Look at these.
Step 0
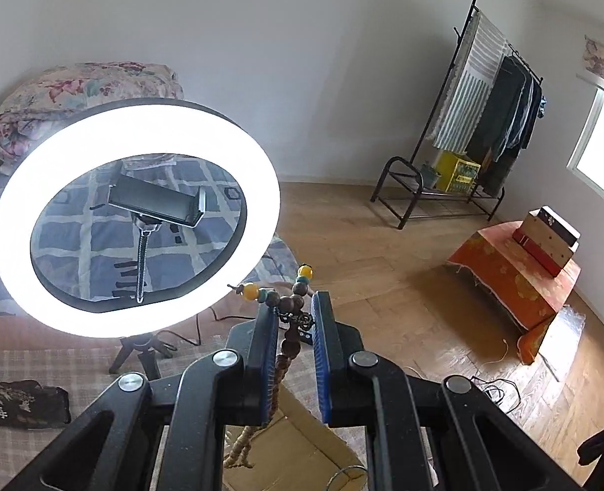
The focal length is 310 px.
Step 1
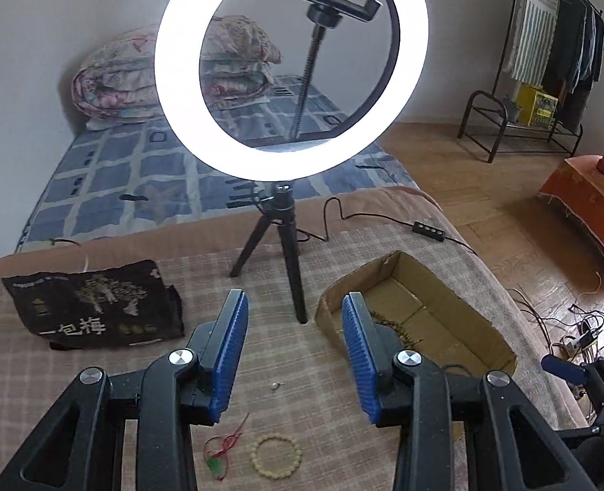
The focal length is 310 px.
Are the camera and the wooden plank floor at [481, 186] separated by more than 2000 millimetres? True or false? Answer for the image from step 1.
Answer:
False
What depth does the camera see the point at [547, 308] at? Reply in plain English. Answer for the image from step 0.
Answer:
The camera's distance to the point at [547, 308] comes out to 1152 millimetres.
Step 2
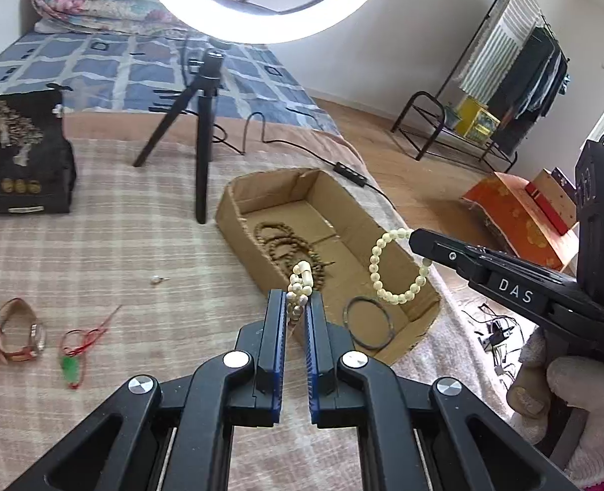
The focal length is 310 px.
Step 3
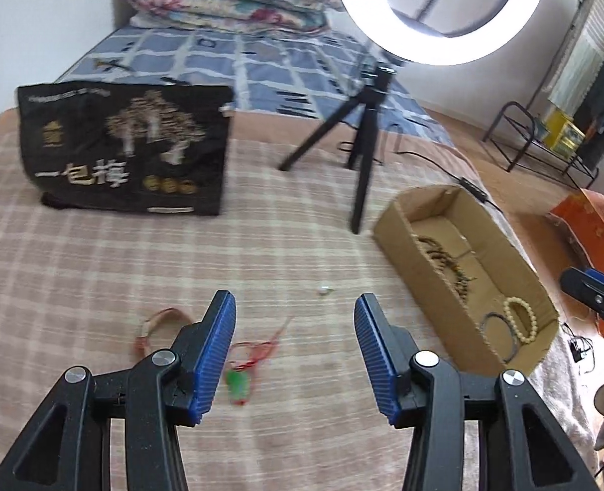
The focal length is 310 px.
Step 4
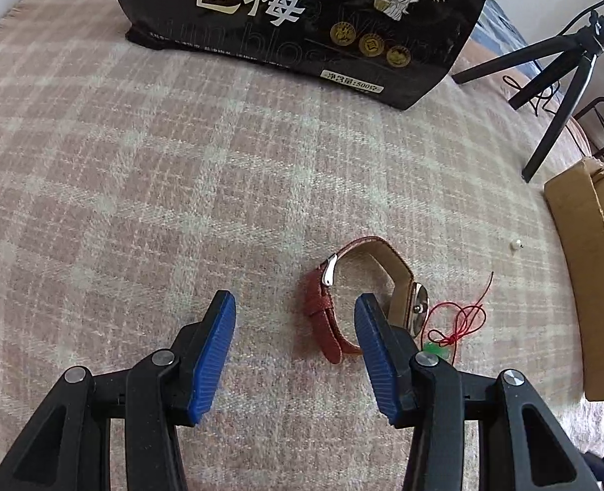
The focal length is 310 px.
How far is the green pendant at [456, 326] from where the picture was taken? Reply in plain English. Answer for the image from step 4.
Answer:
The depth at the green pendant at [456, 326] is 167 millimetres.
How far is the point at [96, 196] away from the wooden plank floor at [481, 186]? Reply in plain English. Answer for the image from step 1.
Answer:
A string stretched from the point at [96, 196] to the wooden plank floor at [481, 186] would measure 1629 millimetres.
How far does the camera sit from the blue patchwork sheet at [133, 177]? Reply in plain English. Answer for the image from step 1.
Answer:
From where the picture was taken, the blue patchwork sheet at [133, 177] is about 665 millimetres away.
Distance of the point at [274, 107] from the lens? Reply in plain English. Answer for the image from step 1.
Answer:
The point at [274, 107] is at a depth of 1040 millimetres.
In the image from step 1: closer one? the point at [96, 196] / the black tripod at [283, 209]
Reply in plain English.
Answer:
Weighing the point at [96, 196] against the black tripod at [283, 209] for camera distance, the nearer is the black tripod at [283, 209].
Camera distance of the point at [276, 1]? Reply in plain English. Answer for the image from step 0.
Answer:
The range from the camera to the point at [276, 1] is 1144 millimetres.
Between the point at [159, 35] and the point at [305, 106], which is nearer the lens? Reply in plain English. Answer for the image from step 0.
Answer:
Between the point at [305, 106] and the point at [159, 35], the one more in the foreground is the point at [159, 35].
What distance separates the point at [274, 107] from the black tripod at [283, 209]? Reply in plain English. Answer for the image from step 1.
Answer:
A string stretched from the point at [274, 107] to the black tripod at [283, 209] would measure 825 millimetres.
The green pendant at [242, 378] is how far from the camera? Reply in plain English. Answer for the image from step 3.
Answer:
The camera sees the green pendant at [242, 378] at a depth of 237 millimetres.
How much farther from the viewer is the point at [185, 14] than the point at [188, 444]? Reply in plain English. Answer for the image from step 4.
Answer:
Relative to the camera, the point at [185, 14] is deeper than the point at [188, 444] by 38 millimetres.
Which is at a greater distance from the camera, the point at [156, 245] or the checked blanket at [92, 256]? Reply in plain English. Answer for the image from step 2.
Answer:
Of the point at [156, 245] and the checked blanket at [92, 256], the more remote from the camera is the point at [156, 245].
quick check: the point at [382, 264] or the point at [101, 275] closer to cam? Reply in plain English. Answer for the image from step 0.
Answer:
Comparing how far the point at [382, 264] and the point at [101, 275] are from the camera, the nearer is the point at [101, 275].
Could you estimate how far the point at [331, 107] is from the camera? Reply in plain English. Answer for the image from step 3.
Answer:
The z-distance from the camera to the point at [331, 107] is 617 millimetres.
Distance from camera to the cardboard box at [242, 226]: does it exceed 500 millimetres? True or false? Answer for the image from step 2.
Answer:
False
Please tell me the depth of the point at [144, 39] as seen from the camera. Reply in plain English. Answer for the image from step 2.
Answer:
Seen from the camera, the point at [144, 39] lies at a depth of 726 millimetres.
